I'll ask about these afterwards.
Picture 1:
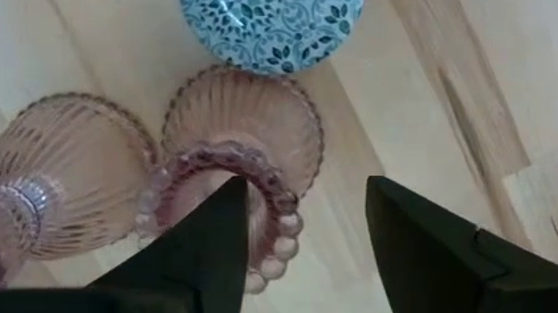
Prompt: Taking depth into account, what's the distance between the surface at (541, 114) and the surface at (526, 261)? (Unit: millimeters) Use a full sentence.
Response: Measured in 3D, the distance from the surface at (541, 114) to the surface at (526, 261) is 145 mm.

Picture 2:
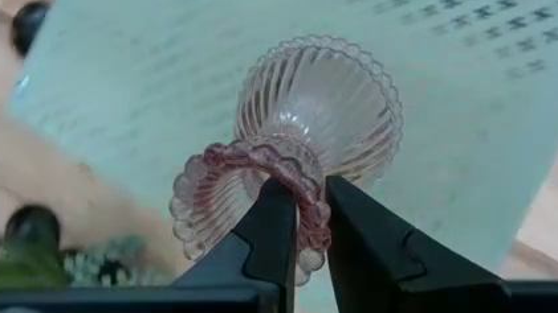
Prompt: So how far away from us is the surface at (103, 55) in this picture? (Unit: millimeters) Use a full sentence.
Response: The camera depth at the surface at (103, 55) is 292 mm.

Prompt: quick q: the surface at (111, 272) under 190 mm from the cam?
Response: No

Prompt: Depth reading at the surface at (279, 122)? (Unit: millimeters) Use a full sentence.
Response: Relative to the camera, the surface at (279, 122) sits at a depth of 142 mm.

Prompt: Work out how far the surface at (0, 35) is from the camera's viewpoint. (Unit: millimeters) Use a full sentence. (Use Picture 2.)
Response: In camera coordinates, the surface at (0, 35) has a depth of 496 mm.

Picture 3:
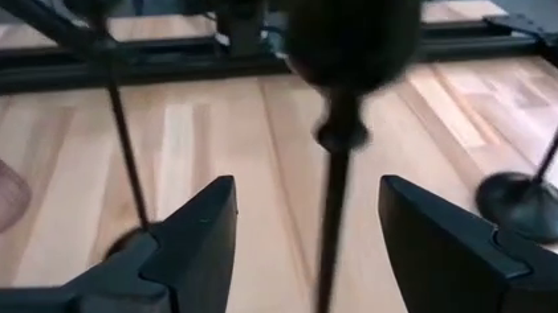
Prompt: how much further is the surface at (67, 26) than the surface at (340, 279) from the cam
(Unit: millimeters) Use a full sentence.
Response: The camera's distance to the surface at (67, 26) is greater than its distance to the surface at (340, 279) by 128 mm.

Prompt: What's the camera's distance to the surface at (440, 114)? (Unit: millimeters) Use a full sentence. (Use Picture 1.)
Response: The surface at (440, 114) lies at roughly 185 mm from the camera.

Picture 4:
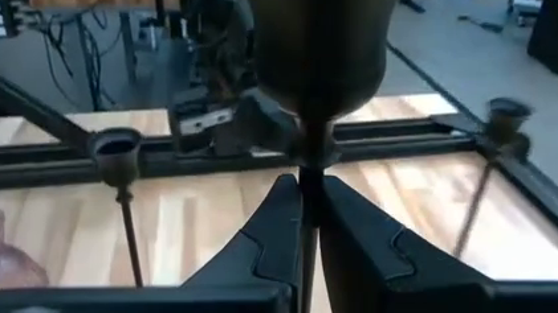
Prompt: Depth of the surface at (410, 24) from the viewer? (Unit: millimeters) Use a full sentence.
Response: The z-distance from the camera to the surface at (410, 24) is 3867 mm.

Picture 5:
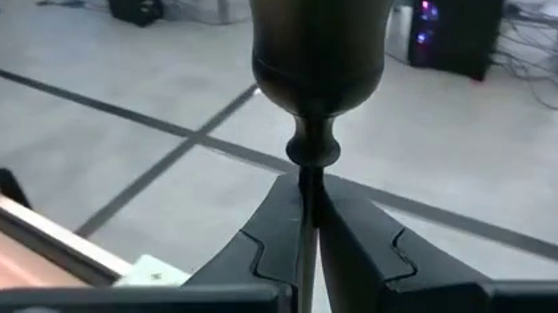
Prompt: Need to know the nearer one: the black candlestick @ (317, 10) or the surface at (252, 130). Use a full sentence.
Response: Out of the black candlestick @ (317, 10) and the surface at (252, 130), closest to the camera is the black candlestick @ (317, 10).

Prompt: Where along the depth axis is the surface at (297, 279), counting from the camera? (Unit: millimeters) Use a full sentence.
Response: The camera is separated from the surface at (297, 279) by 63 mm.

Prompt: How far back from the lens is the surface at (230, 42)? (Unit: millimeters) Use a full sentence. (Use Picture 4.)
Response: The estimated depth of the surface at (230, 42) from the camera is 380 mm.

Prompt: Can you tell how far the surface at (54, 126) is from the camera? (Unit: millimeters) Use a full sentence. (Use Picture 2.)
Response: The camera depth at the surface at (54, 126) is 285 mm.

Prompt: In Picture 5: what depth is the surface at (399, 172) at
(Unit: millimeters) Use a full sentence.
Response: The surface at (399, 172) is at a depth of 1788 mm.

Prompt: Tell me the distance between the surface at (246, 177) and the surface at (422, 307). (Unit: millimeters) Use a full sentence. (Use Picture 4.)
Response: Taking depth into account, the surface at (246, 177) and the surface at (422, 307) are 513 mm apart.

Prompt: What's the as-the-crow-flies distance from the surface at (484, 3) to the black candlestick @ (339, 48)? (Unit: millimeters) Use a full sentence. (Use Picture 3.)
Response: As the crow flies, the surface at (484, 3) to the black candlestick @ (339, 48) is 699 mm.

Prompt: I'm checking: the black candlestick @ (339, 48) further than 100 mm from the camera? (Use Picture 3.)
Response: No

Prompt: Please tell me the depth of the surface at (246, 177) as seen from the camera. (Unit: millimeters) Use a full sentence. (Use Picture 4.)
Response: The surface at (246, 177) has a depth from the camera of 563 mm.

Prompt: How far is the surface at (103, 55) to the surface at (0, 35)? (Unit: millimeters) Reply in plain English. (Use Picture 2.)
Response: Straight-line distance, the surface at (103, 55) to the surface at (0, 35): 301 mm.

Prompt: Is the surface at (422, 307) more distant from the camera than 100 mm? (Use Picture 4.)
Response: No

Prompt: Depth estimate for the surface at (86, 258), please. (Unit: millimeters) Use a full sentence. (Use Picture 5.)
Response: The surface at (86, 258) is at a depth of 502 mm.

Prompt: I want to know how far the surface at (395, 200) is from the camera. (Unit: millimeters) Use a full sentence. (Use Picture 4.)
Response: In camera coordinates, the surface at (395, 200) has a depth of 535 mm.

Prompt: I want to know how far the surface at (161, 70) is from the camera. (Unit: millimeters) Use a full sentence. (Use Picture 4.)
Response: The z-distance from the camera to the surface at (161, 70) is 2465 mm.

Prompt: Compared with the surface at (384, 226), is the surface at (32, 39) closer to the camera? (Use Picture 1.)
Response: No

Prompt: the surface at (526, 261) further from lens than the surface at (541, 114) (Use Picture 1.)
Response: No

